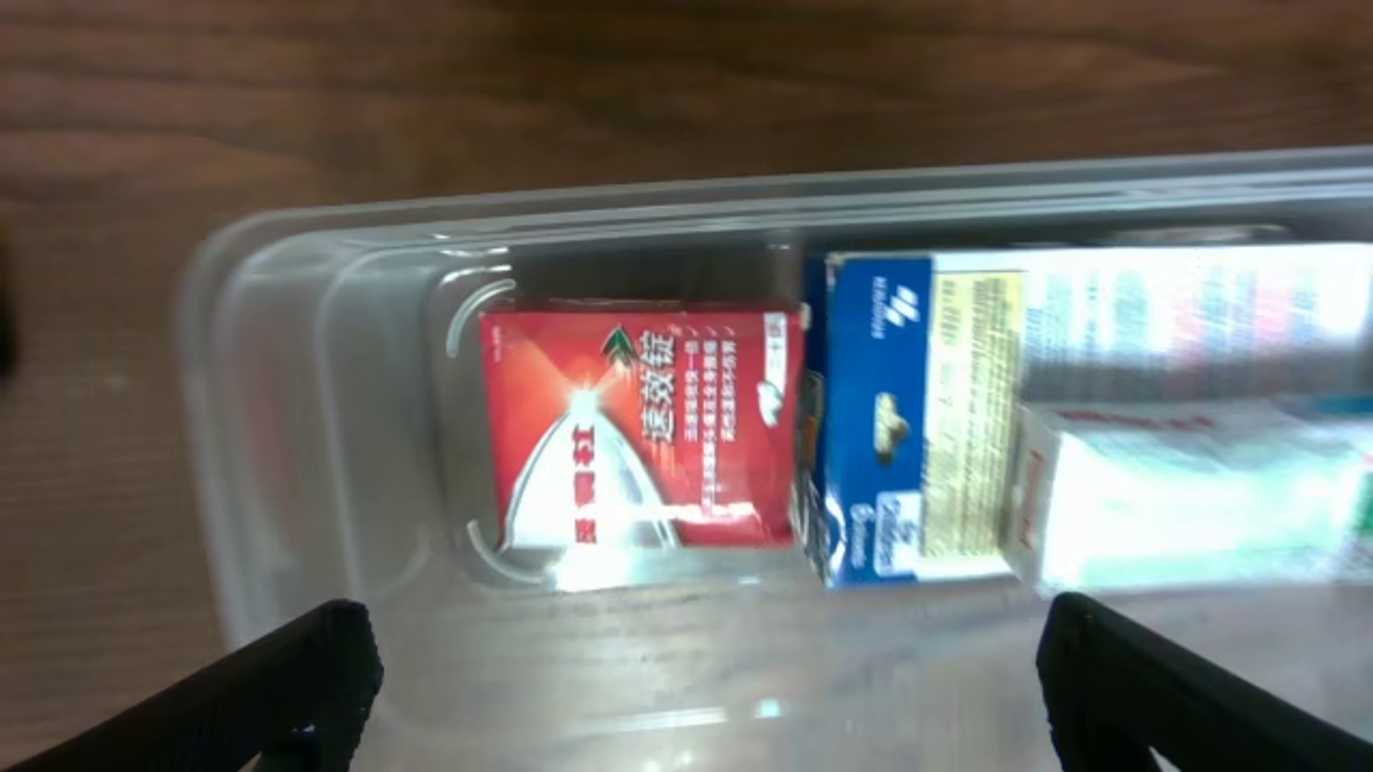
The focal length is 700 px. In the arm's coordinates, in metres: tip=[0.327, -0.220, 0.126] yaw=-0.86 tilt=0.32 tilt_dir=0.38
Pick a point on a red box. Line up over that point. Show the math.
Red box: pixel (640, 397)
Spot straight below the gripper: (650, 455)
Error right in the picture: about -0.003 m
Error up in the picture: about 0.016 m
Picture right, in the arm's axes = (cos(yaw), sin(yaw)) = (cos(-0.86), sin(-0.86)) = (0.652, -0.758)
Picture up, in the arm's axes = (-sin(yaw), cos(yaw)) = (0.758, 0.652)
Move = error right * picture right + error up * picture up = -0.003 * (0.652, -0.758) + 0.016 * (0.758, 0.652) = (0.010, 0.013) m
Target = tip + move = (0.327, -0.220) + (0.010, 0.013) = (0.337, -0.207) m
Distance to move = sqrt(0.010^2 + 0.013^2) = 0.016 m
Lined up before the move (within 0.02 m)? 0.016 < 0.02, so yes
